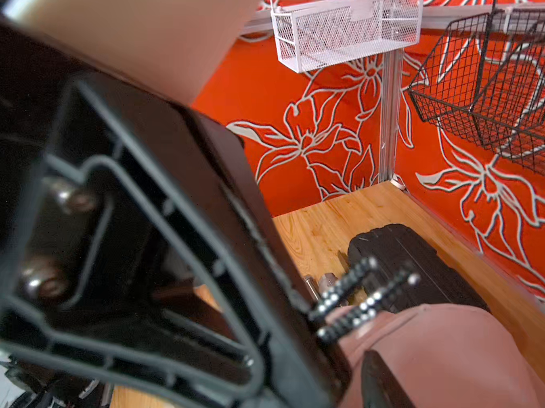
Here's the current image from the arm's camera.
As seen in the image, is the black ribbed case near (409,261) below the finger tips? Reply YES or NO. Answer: NO.
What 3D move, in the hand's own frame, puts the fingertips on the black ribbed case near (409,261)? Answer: Right by 18.0 centimetres, down by 20.1 centimetres, forward by 33.5 centimetres.
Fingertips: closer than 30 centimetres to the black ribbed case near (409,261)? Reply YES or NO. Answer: NO.
